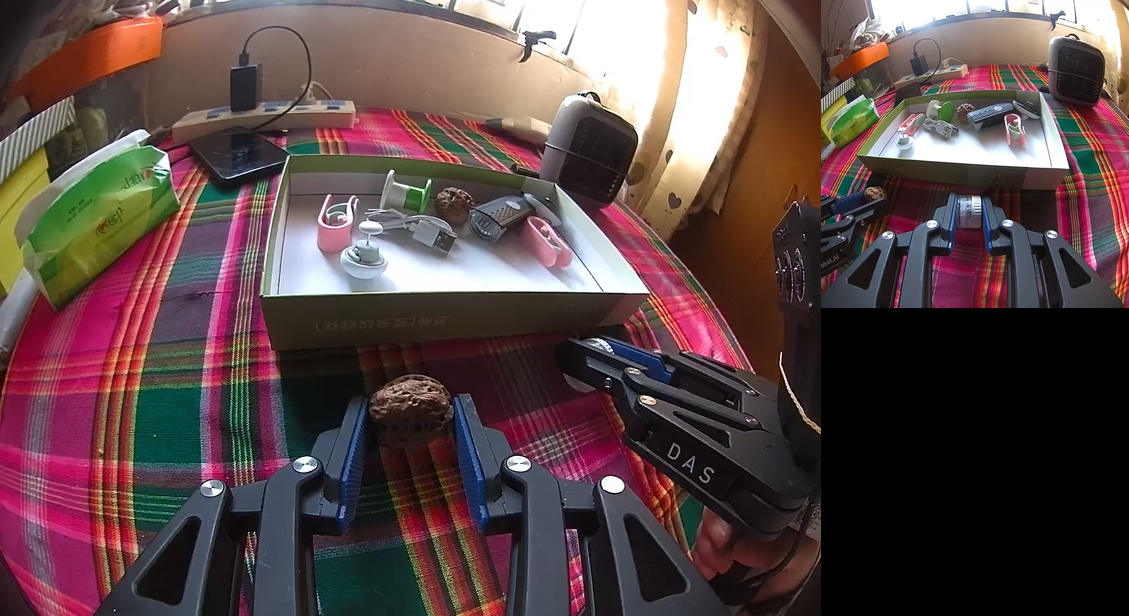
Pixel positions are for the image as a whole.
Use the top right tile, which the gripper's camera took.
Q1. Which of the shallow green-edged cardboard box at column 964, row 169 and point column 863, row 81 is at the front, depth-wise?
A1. That would be the shallow green-edged cardboard box at column 964, row 169.

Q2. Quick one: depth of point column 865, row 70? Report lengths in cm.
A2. Looks like 35.8 cm.

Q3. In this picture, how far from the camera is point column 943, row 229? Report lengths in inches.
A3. I'd say 2.9 in.

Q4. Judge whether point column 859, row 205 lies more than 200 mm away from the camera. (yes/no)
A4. No.

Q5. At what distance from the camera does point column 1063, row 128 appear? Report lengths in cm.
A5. Depth: 19.0 cm.

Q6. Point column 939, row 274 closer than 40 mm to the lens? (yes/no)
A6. No.

